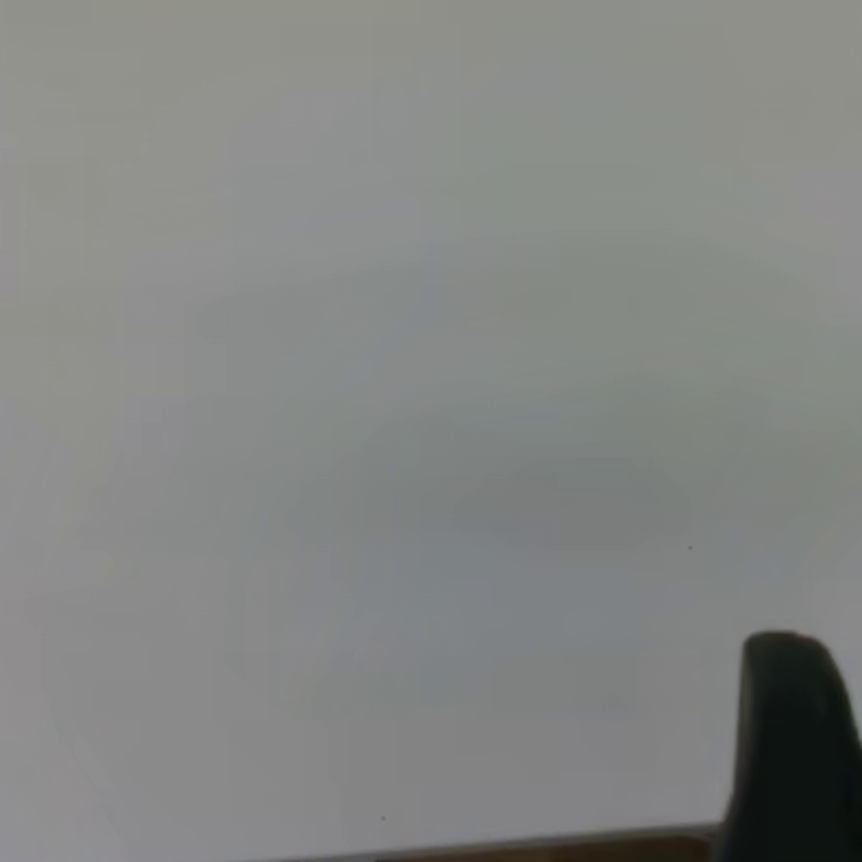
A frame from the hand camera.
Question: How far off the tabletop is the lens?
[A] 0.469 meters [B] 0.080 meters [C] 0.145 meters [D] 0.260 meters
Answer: A

